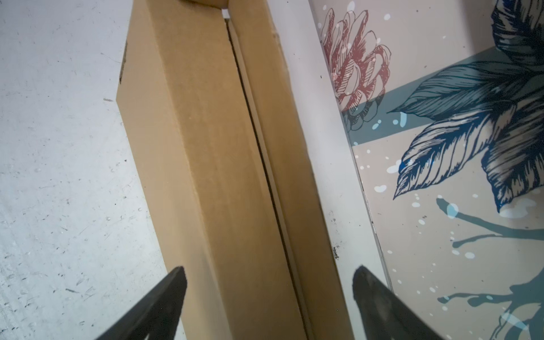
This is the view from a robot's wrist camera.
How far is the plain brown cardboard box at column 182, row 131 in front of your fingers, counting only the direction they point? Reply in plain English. The plain brown cardboard box: 0.041 meters.
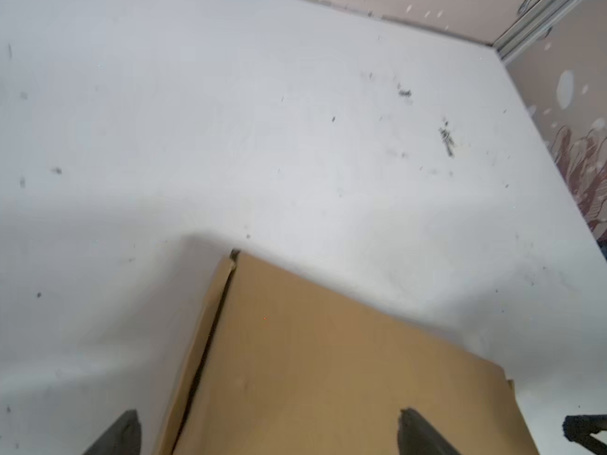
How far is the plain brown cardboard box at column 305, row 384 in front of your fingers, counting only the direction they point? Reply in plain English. The plain brown cardboard box: 0.075 meters.
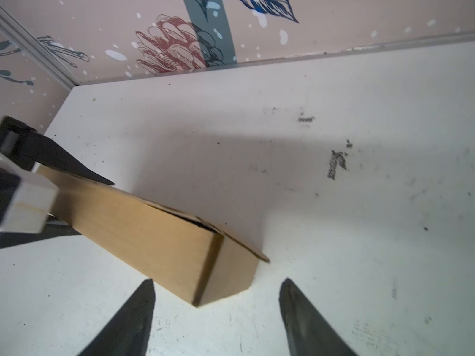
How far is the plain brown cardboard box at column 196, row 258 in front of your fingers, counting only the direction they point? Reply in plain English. The plain brown cardboard box: 0.043 meters.
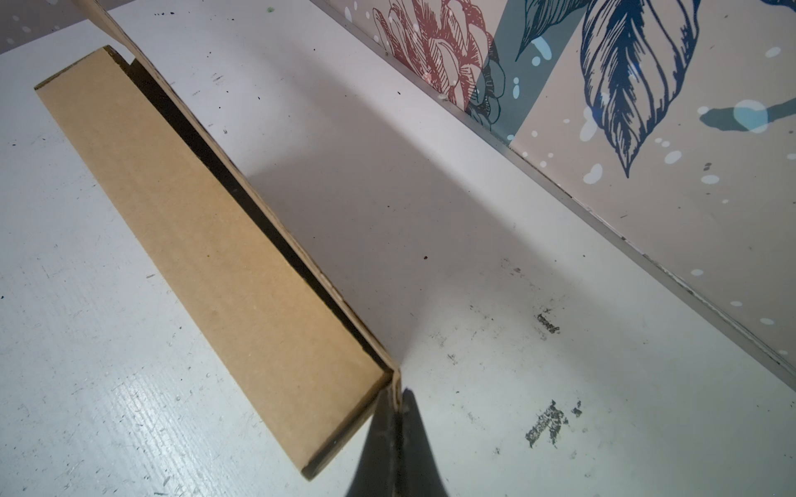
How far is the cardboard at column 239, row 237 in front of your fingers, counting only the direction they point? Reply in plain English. The cardboard at column 239, row 237: 0.069 meters.
